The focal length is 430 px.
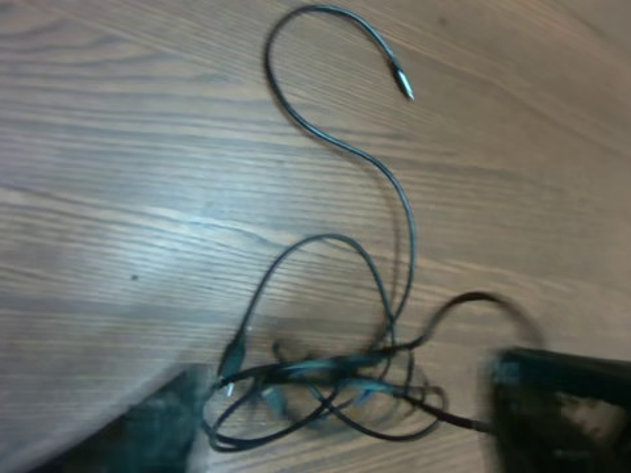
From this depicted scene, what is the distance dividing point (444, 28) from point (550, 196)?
0.818 feet

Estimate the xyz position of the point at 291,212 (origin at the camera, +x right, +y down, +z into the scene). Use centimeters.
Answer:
(-2.0, -2.1, 37.6)

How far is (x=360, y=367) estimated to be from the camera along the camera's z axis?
39.8 centimetres

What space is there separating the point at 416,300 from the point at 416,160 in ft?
0.472

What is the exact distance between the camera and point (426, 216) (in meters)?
0.440

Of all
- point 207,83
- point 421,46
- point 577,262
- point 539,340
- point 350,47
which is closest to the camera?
point 207,83

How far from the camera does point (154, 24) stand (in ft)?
1.107

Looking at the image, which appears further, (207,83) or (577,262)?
(577,262)

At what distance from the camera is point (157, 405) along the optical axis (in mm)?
74

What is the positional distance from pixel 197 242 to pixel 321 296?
11.7 centimetres

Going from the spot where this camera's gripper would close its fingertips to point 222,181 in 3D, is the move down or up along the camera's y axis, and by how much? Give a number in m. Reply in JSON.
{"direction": "up", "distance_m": 0.078}

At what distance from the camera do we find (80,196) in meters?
0.312

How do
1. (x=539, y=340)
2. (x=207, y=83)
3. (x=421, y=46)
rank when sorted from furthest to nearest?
(x=539, y=340) > (x=421, y=46) > (x=207, y=83)

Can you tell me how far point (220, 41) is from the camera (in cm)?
35.8

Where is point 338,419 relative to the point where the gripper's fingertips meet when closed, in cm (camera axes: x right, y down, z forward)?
(1.4, 13.3, 29.1)

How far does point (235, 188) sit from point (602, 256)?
524 mm

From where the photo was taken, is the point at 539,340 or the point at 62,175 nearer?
the point at 62,175

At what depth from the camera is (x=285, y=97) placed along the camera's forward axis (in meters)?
0.380

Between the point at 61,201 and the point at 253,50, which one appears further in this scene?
the point at 253,50

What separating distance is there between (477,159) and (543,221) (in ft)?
0.434

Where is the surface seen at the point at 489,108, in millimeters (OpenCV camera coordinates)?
(206, -151, 488)

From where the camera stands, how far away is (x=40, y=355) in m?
0.298

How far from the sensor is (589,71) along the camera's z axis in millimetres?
577

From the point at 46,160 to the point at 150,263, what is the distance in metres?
0.096

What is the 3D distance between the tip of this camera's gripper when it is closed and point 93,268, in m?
0.272

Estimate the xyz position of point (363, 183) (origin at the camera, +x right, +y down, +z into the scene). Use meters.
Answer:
(0.047, -0.051, 0.409)

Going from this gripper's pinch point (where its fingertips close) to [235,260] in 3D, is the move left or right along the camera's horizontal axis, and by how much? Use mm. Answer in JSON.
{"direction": "left", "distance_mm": 71}
